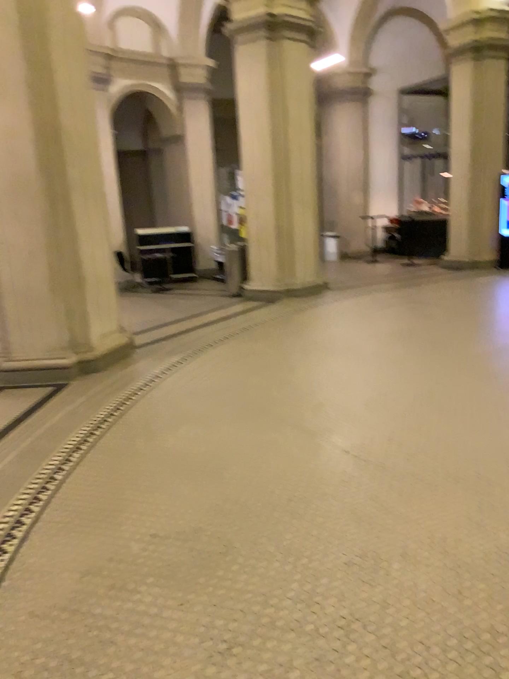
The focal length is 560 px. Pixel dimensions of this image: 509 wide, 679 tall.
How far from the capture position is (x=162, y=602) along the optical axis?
2.22 meters

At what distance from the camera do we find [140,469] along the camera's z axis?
11.0 ft

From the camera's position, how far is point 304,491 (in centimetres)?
300

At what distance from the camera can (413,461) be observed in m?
3.25

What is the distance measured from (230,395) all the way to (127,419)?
0.83 meters

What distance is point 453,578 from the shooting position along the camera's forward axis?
2.25 meters

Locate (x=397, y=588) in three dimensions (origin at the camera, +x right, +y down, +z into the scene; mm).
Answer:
(567, 1008, 2209)

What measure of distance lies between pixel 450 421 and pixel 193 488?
1804 millimetres

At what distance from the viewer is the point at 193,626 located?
2104mm

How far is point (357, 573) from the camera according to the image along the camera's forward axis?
7.62 ft

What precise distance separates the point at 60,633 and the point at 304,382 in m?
2.83

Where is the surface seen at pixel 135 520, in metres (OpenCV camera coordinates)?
(-0.59, 0.94, 2.83)

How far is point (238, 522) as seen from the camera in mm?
2748

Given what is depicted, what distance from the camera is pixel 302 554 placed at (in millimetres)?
2465

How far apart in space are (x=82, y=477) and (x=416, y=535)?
1908 millimetres

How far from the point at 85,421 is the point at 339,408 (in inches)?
73.8

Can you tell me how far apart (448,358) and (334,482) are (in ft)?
7.49

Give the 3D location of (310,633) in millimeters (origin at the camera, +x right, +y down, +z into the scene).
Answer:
(206, 1095, 2041)
